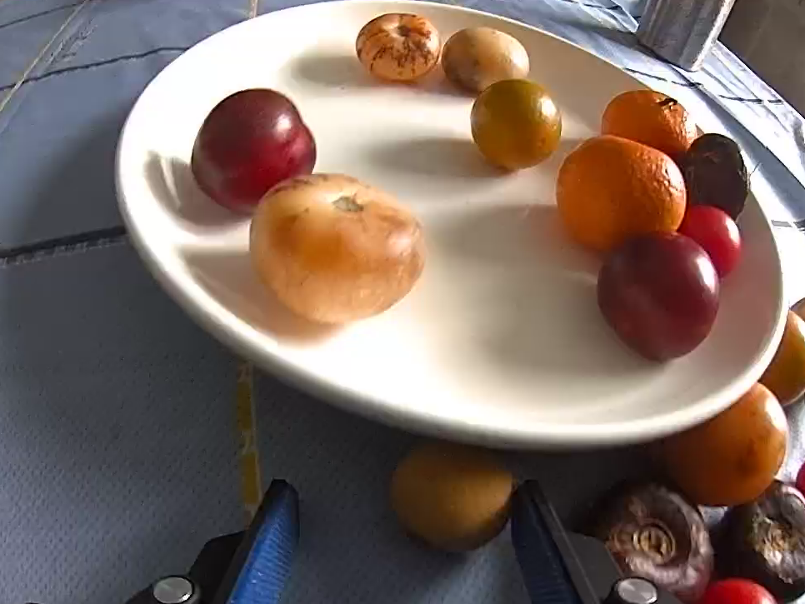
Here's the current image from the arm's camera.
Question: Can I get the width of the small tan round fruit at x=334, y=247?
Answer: About 4.4 cm.

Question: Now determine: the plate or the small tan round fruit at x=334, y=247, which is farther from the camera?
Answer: Looks like the plate.

